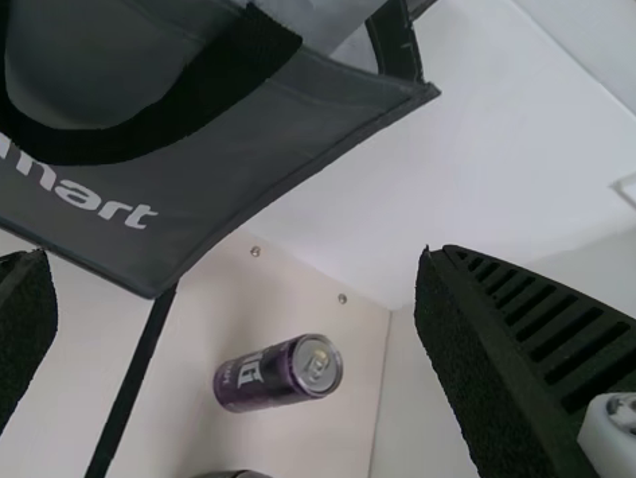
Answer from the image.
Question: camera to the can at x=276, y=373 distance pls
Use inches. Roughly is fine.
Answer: I'd say 18 inches.

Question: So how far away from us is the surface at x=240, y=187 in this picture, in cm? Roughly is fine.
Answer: I'd estimate 33 centimetres.

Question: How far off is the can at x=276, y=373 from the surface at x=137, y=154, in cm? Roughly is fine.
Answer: Close to 27 centimetres.

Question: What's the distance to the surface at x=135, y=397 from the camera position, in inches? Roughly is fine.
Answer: It's about 20 inches away.

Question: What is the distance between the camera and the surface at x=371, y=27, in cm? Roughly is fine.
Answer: I'd say 28 centimetres.

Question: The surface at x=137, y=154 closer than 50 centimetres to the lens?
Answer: yep

